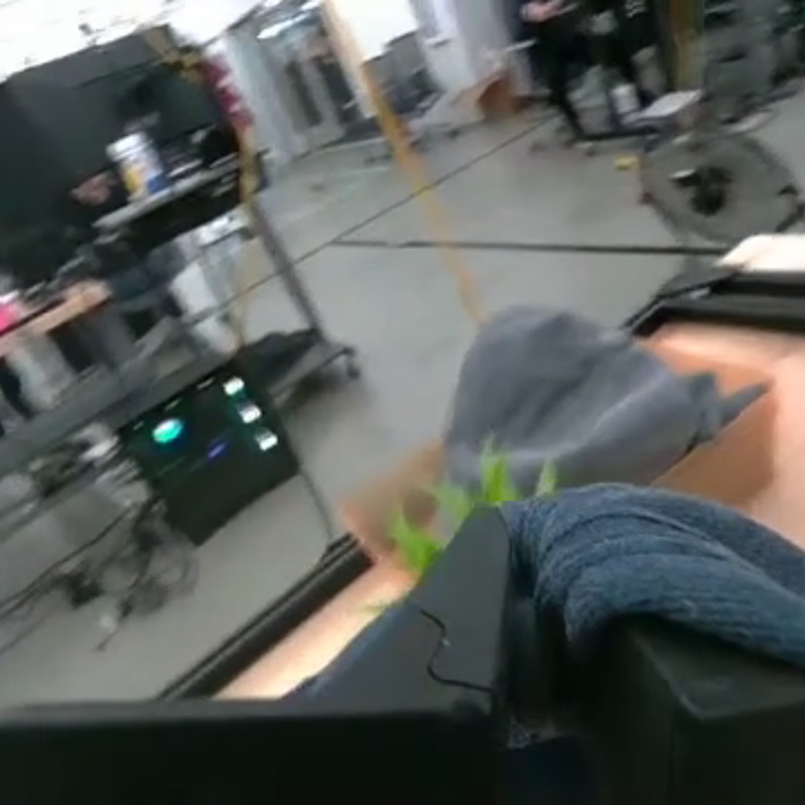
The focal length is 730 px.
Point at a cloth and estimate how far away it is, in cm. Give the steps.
Location: (580, 405)
Edges: (457, 391), (723, 426)
Size in the image = √((723 - 457)² + (426 - 391)²) = 268 px
Real size ≈ 16.1 cm
Depth = focal length · real size / size in the image = 730 · 16.1 / 268 = 43.9 cm
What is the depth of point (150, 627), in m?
2.072
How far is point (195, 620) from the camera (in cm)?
202.6
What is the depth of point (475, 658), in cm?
6.3
